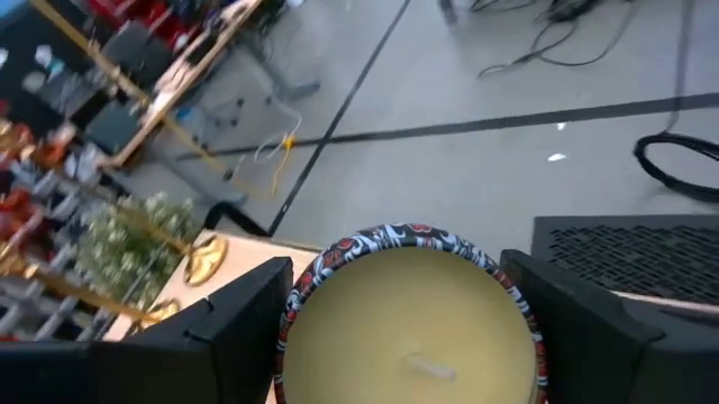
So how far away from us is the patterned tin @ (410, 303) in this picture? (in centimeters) The depth is 8 cm.
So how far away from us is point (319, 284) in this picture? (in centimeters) The depth is 8 cm.
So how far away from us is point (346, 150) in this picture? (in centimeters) The depth is 232 cm.
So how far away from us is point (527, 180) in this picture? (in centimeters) The depth is 148 cm.
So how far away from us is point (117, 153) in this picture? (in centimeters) The depth is 199 cm.
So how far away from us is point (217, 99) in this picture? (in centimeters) The depth is 406 cm.
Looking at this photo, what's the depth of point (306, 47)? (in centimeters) Looks like 389 cm.
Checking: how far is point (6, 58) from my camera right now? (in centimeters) Around 263 cm.
